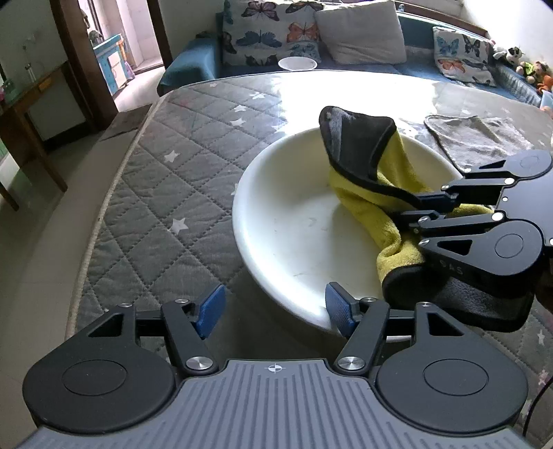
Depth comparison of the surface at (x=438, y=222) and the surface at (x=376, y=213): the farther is the surface at (x=376, y=213).
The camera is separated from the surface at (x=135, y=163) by 326 millimeters.
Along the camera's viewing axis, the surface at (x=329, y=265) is 208 millimeters out.
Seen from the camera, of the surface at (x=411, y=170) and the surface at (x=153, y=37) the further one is the surface at (x=153, y=37).
